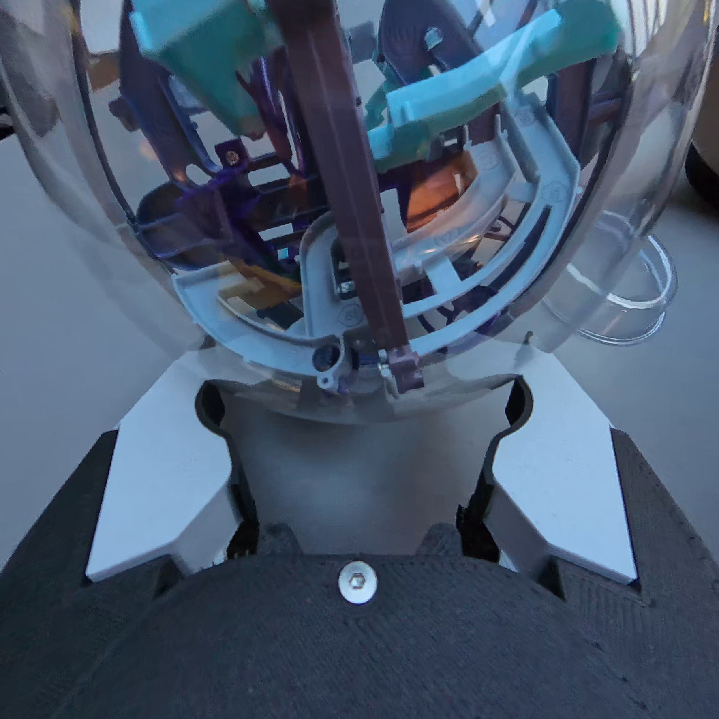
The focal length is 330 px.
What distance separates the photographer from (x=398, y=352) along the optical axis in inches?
2.64

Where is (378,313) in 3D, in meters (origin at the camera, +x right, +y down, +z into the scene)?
(0.004, -0.009, 0.062)

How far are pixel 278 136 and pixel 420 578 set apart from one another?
2.92 inches

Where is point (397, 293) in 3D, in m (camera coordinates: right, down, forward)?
(0.007, -0.012, 0.060)

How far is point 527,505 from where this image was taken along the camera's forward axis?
2.52 inches

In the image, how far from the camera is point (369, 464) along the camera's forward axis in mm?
150

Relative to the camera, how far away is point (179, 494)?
0.225 feet

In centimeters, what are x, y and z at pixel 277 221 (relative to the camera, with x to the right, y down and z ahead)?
(-1.5, -2.6, 6.2)

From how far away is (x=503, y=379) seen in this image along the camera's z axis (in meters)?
0.096

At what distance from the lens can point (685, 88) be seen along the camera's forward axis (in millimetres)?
63

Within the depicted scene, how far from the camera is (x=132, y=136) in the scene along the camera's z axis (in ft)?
0.178

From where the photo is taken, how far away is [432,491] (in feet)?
0.492

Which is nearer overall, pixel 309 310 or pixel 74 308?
pixel 309 310

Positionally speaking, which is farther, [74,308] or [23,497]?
[74,308]

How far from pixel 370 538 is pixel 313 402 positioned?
0.084 m

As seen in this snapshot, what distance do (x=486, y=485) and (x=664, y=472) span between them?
0.581 feet

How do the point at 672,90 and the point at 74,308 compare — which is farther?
the point at 74,308

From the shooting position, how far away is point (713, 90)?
21.6 centimetres

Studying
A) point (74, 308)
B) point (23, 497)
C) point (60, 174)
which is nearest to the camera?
point (60, 174)

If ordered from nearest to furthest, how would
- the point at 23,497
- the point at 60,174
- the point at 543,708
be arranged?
the point at 543,708, the point at 60,174, the point at 23,497

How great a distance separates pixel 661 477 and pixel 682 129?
0.188 m

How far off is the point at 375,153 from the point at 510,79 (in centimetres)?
2.2

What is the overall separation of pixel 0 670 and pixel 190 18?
0.090m
